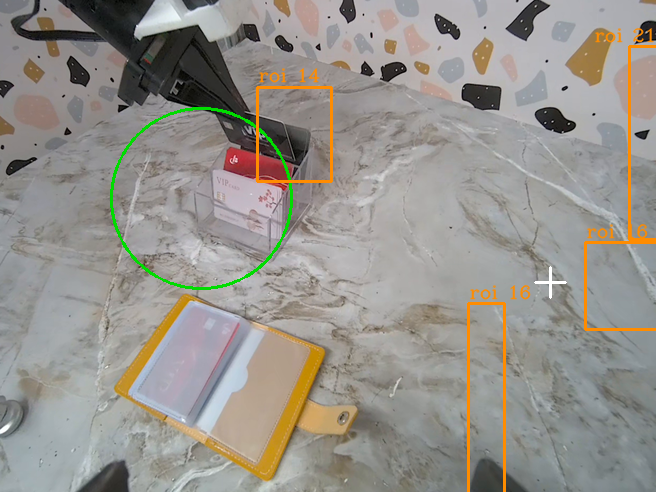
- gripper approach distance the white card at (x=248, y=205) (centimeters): 32
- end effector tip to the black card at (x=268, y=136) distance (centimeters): 37
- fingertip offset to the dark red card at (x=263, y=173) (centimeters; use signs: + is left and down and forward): (+4, -1, +33)
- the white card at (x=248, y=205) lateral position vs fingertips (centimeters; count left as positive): +5
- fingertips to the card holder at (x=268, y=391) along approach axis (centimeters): 16
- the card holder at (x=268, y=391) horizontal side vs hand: left
